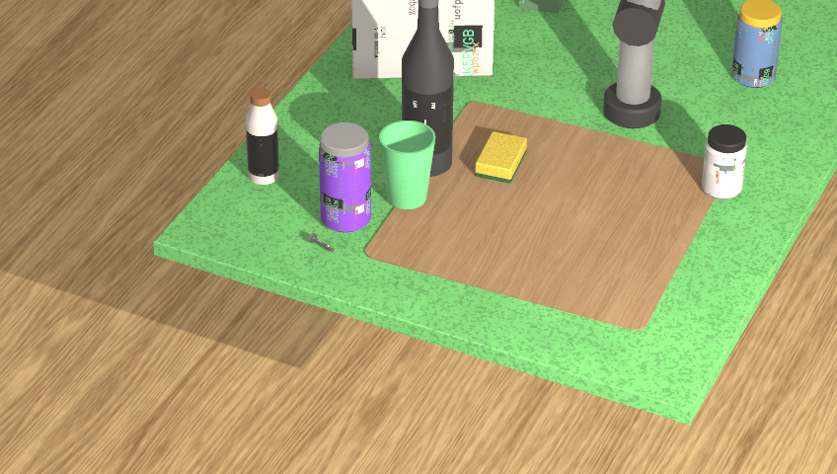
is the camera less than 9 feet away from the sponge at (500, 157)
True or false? false
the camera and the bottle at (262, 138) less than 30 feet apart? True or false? true
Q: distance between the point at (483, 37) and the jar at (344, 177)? approximately 1.5 feet
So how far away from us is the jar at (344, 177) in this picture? approximately 11.4 feet
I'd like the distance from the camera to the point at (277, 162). approximately 11.9 feet
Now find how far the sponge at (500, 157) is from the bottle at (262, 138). approximately 1.2 feet
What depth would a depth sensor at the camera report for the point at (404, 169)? approximately 11.6 feet
